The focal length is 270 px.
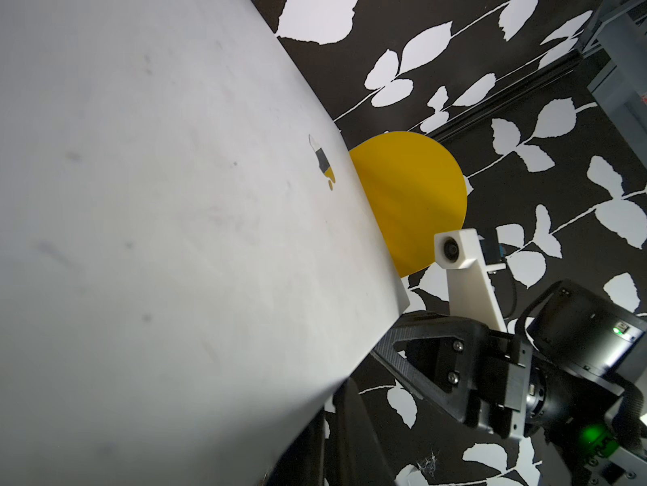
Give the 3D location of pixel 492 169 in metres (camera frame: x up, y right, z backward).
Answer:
(0.174, 0.425, -0.669)

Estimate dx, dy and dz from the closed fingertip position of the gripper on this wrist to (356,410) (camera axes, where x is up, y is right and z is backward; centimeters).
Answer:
(0.5, 0.7, 2.0)

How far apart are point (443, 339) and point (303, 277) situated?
157mm

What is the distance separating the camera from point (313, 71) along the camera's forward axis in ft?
1.312

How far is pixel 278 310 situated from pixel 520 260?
73.5cm

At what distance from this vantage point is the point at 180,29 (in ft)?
0.245

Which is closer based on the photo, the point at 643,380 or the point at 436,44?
the point at 643,380

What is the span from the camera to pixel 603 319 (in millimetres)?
194

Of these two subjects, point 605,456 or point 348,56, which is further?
point 348,56

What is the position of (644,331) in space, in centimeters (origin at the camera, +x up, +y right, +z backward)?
(-5.7, 22.2, -18.4)

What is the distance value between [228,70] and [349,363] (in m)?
0.101

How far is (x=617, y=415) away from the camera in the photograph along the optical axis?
202mm

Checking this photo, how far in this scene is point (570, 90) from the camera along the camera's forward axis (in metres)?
0.617

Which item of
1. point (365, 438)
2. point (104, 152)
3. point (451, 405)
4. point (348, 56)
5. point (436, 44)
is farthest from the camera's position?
point (436, 44)

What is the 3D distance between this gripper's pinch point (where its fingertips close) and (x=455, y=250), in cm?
17.4

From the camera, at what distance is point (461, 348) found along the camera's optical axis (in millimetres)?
190

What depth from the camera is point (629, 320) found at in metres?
0.186

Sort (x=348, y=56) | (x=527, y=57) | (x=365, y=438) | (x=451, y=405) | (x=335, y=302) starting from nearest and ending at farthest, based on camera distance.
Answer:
(x=365, y=438), (x=335, y=302), (x=451, y=405), (x=348, y=56), (x=527, y=57)

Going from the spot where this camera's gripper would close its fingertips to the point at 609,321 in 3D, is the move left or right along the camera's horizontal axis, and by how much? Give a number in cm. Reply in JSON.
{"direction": "right", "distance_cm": 20.3}

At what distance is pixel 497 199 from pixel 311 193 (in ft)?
2.277

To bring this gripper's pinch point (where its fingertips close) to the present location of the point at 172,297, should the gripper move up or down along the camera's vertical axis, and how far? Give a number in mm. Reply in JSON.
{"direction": "up", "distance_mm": 40}

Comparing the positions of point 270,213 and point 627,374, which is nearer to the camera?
point 270,213

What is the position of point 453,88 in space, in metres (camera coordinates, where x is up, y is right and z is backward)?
(0.309, 0.277, -0.566)

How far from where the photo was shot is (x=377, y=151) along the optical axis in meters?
0.410

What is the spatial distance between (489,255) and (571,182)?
0.590 m

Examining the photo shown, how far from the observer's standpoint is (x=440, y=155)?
0.373 meters

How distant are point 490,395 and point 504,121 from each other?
0.706m
